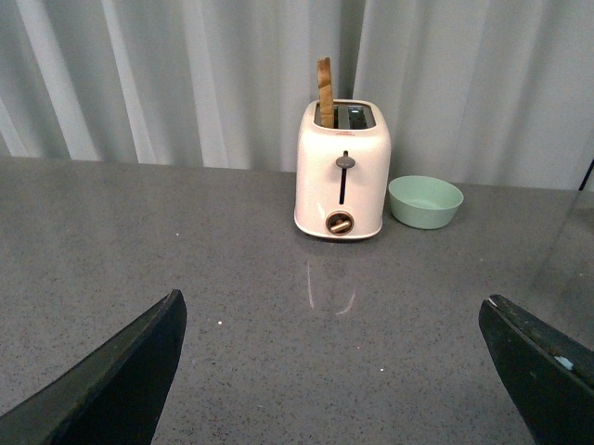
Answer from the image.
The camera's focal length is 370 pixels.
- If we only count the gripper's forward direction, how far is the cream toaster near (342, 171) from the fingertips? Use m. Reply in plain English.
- Depth-wise, along the approach, the cream toaster near (342, 171) lies in front of the fingers by 0.374 m.
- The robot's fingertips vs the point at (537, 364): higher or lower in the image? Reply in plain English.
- In the image, the robot's fingertips appear higher than the point at (537, 364).
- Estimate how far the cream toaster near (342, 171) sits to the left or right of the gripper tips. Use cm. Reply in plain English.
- Measured left/right from the fingertips, the cream toaster near (342, 171) sits 5.0 cm right.
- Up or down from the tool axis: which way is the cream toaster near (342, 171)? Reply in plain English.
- To aim directly at the cream toaster near (342, 171), the end effector must shift, in its own frame, down.
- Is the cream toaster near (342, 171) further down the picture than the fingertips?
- No.
